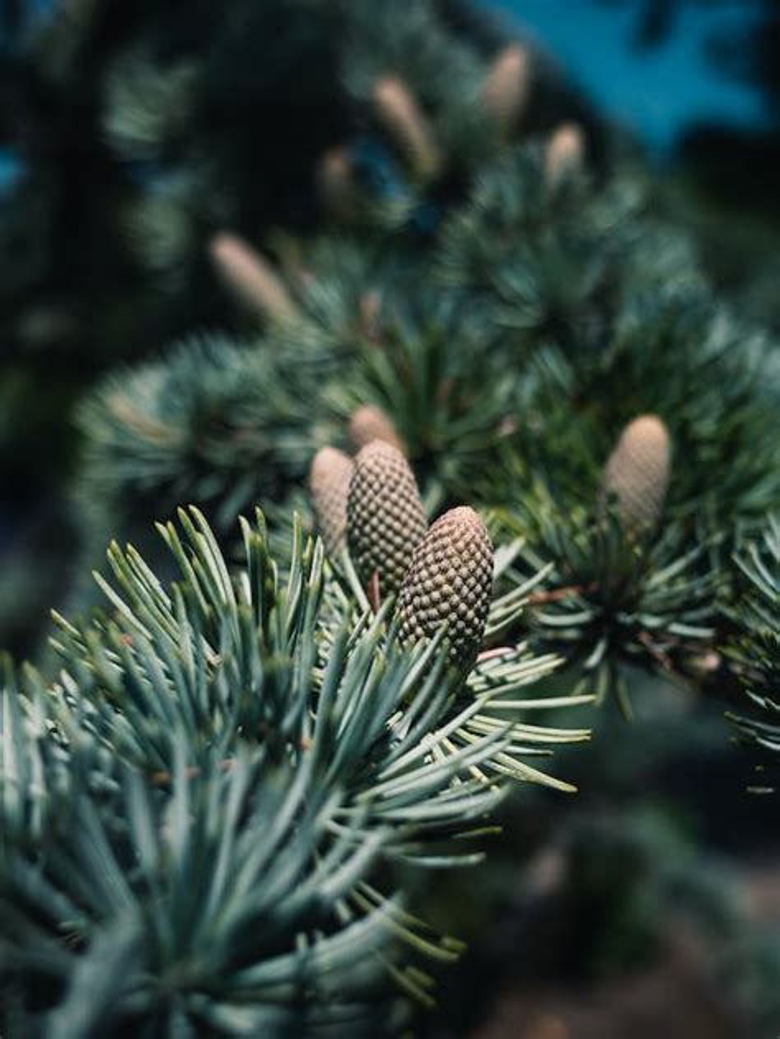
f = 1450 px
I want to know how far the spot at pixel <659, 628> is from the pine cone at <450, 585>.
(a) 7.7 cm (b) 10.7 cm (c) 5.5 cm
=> b
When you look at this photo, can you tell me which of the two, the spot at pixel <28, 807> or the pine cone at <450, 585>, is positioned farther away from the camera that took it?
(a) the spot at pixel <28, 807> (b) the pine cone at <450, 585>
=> b
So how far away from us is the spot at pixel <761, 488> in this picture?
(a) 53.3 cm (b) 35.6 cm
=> a
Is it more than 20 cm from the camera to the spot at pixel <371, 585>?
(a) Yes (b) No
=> a
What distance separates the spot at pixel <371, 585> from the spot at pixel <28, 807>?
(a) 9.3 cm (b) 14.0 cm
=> b
